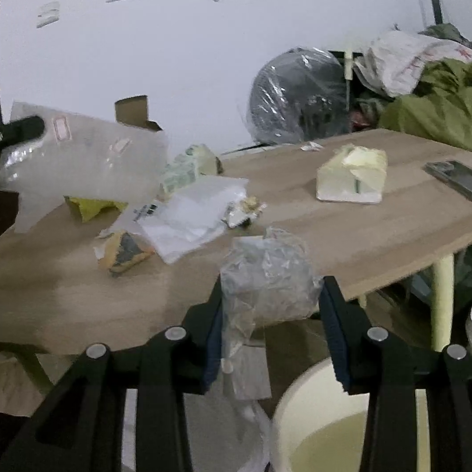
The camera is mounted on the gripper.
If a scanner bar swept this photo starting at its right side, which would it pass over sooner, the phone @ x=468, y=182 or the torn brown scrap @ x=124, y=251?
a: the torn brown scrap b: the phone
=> b: the phone
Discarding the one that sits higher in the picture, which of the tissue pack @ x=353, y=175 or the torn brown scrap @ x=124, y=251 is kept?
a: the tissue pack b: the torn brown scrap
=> b: the torn brown scrap
